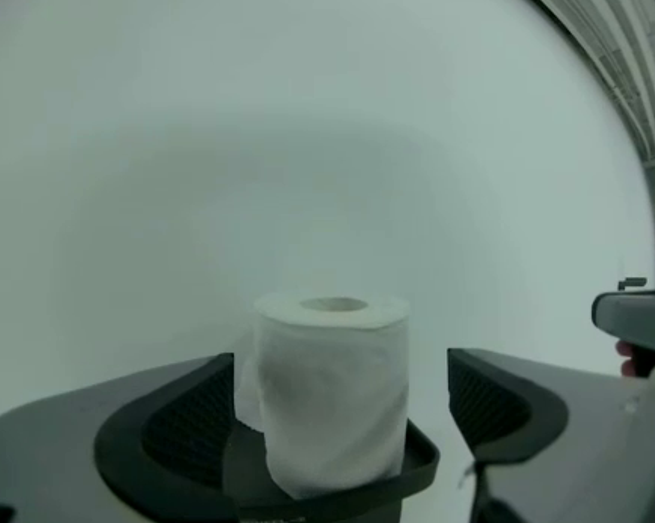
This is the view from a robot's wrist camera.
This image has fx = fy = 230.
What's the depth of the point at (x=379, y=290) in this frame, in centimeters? 18.8
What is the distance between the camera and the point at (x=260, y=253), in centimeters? 16.7
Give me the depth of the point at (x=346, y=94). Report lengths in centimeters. 18.6
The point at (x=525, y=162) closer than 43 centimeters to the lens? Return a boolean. True
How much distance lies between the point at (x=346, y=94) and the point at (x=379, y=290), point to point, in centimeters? 18.8
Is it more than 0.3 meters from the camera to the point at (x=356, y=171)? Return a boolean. False
